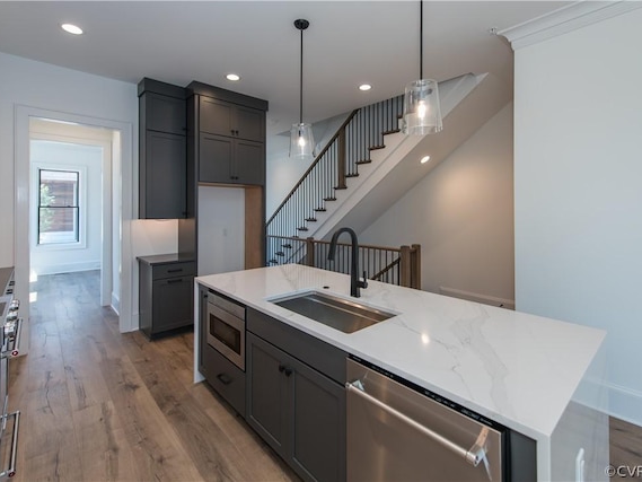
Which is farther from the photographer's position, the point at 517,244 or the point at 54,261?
the point at 54,261

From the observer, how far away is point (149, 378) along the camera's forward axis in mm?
2828

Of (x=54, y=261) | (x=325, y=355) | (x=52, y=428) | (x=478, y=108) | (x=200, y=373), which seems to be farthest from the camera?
(x=54, y=261)

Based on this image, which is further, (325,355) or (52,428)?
(52,428)

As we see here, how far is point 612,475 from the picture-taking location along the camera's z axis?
1.87 meters

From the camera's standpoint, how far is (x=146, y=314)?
12.5 ft

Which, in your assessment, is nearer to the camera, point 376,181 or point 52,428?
point 52,428

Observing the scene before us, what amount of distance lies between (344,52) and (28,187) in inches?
129

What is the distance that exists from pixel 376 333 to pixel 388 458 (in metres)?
0.45

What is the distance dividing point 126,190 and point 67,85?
3.77ft

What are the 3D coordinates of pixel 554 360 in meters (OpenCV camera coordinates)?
(0.81, 0.42, 1.19)

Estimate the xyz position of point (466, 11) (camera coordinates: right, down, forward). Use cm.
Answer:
(107, -168, 251)

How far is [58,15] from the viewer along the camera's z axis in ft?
8.18

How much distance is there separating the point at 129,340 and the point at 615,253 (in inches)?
174

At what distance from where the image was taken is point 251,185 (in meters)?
4.41

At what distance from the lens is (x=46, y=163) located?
6889 millimetres

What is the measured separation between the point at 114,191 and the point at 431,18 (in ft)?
12.9

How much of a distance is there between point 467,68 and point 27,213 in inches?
182

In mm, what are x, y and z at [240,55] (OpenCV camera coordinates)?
(-751, -1731, 3169)

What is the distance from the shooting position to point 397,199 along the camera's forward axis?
6.03 meters

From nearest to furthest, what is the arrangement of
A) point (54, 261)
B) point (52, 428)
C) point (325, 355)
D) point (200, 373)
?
point (325, 355) < point (52, 428) < point (200, 373) < point (54, 261)

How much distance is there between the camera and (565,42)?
254 cm

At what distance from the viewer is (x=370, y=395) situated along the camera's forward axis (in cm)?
123
